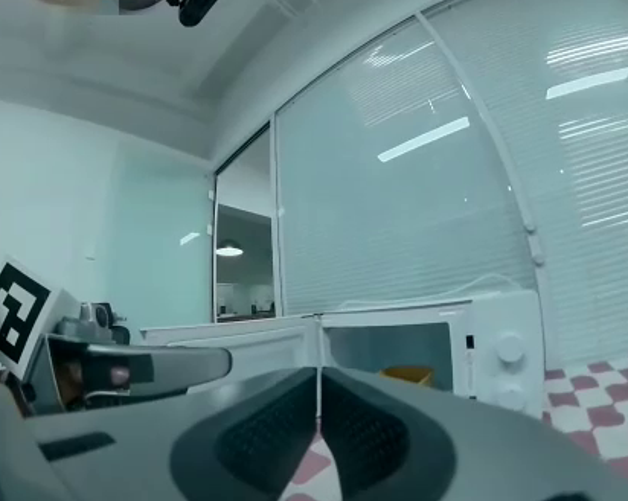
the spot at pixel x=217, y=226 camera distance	1938 mm.
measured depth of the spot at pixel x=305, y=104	1272 mm.
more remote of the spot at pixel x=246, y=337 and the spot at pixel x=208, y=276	The spot at pixel x=208, y=276.
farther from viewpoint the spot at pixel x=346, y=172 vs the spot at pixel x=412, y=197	The spot at pixel x=346, y=172.
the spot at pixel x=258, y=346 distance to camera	410 mm.
